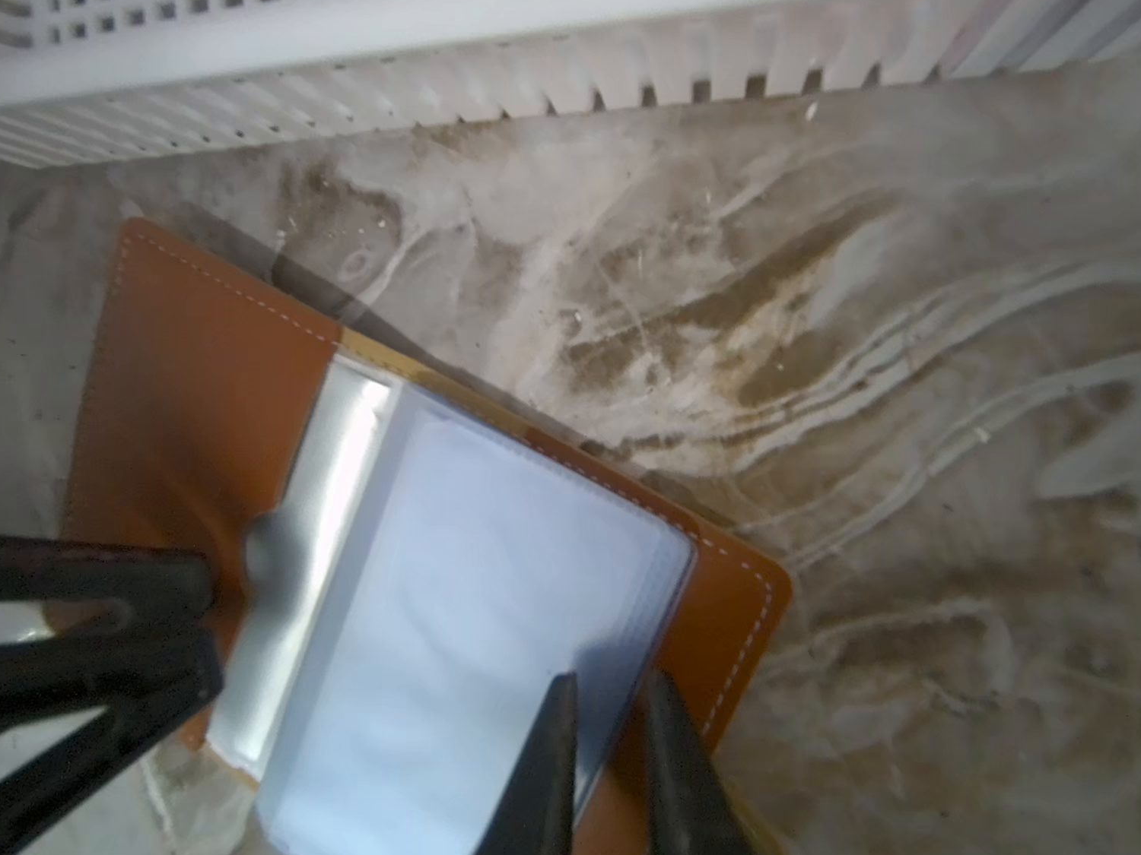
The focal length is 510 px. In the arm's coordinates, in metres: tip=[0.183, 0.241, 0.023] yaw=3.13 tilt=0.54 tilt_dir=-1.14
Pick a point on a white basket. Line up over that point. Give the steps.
White basket: pixel (59, 61)
Spot straight below the gripper: (610, 698)
Gap right in the image ≈ -0.075 m
Gap up in the image ≈ 0.100 m
Image right, in the arm's axes = (cos(yaw), sin(yaw)) = (cos(3.13), sin(3.13)) = (-1.000, 0.012)
Image up, in the arm's axes = (-sin(yaw), cos(yaw)) = (-0.012, -1.000)
Move = gap right * image right + gap up * image up = -0.075 * (-1.000, 0.012) + 0.100 * (-0.012, -1.000) = (0.074, -0.101) m
Target = tip + move = (0.183, 0.241) + (0.074, -0.101) = (0.257, 0.140) m
Distance to move = sqrt(0.074^2 + (-0.101)^2) = 0.125 m
Lined up before the move (within 0.02 m)? 0.125 >= 0.02, so no
